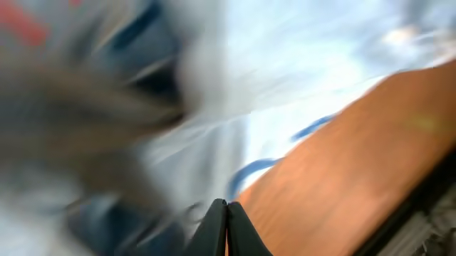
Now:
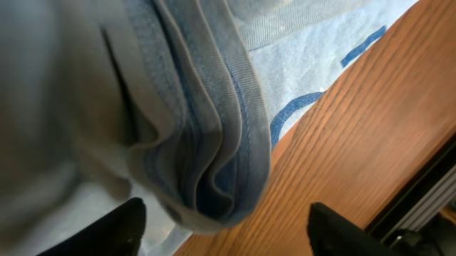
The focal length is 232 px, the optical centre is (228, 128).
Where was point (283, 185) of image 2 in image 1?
hidden
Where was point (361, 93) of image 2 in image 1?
[319, 161]
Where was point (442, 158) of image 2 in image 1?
[390, 229]
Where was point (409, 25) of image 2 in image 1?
[359, 112]
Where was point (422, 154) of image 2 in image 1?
[372, 223]
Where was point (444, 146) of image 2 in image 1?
[391, 218]
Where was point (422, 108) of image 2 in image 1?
[372, 181]
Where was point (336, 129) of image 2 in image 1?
[296, 190]
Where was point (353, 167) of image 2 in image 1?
[309, 227]
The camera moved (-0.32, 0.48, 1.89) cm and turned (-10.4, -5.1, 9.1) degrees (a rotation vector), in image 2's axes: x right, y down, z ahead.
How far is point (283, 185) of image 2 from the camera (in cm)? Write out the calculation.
In image 1: hidden, so can't triangulate
Estimated depth ~ 18.5 cm
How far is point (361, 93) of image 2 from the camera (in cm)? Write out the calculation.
In image 1: (319, 161)
Lens distortion: small
With the camera's turn undone = (319, 161) rotated by (10.4, 5.1, -9.1) degrees = (344, 102)
Shift in x = 344 - 361 = -17 px
Pixels from centre = 344 - 228 = 116 px
Depth = (focal length * move right - pixels from centre * move ahead) / shift = (232 * (-0.32) - 116 * 1.89) / (-17) = (-74.24 - 219.24) / (-17) = -293.48 / (-17) = 17.3 cm
